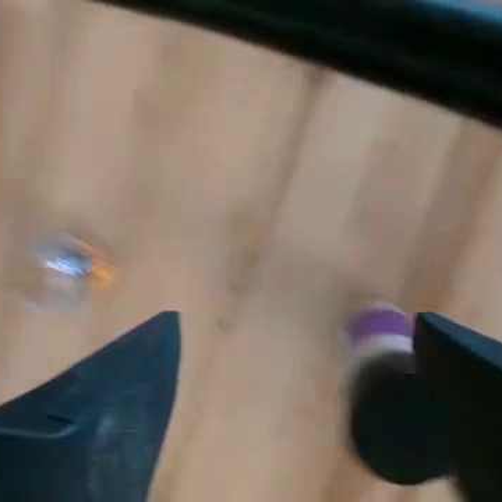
How far should you strafe to line up with the dark-topped jar at (395, 417)?
Answer: My estimate is 4.0cm to the right.
Would the purple jar at (377, 325) remain out ahead of the end effector after it moves 6.3cm forward? Answer yes or no.
Answer: Yes.
My fingers vs the purple jar at (377, 325): how far apart, left to right?
Answer: It's 4.9cm to the right.
What forward distance along the gripper's pointing direction separates the fingertips from the dark-topped jar at (395, 417)?
Answer: Something like 3.7cm.
